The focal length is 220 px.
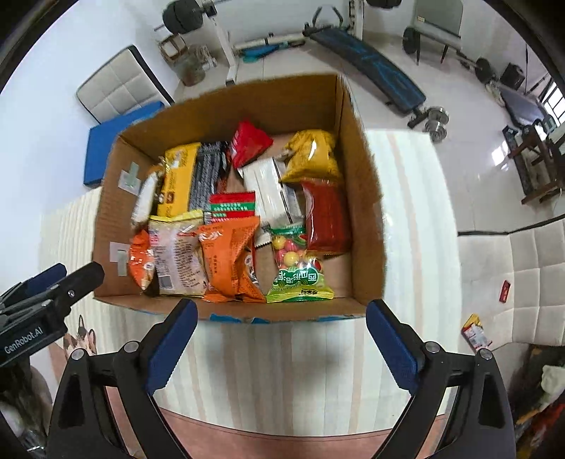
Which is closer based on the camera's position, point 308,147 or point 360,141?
point 360,141

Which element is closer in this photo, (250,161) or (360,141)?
(360,141)

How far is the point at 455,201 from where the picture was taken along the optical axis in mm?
871

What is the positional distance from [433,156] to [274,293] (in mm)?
315

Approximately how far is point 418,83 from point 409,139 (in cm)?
144.1

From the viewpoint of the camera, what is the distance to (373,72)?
91.3 centimetres

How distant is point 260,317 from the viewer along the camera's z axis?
0.507 ft

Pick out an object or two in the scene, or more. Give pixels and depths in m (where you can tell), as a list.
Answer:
- loose snack packet [475,330]
- red packet [326,219]: 0.235 m
- cardboard box [247,102]: 0.226 m
- white padded seat [529,268]

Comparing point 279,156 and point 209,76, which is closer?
point 279,156

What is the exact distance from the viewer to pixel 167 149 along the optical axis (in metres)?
0.298

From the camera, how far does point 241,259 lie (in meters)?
0.228

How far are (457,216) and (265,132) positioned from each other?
112.6cm

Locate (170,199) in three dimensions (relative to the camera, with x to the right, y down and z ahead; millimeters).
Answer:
(-149, -55, 269)

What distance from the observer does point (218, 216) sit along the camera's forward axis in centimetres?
25.5

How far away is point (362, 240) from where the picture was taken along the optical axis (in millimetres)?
206

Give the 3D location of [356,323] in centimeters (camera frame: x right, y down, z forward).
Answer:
(9.9, 10.7, 25.0)

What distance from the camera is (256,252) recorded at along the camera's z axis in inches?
10.74

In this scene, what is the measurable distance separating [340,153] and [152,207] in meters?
0.267
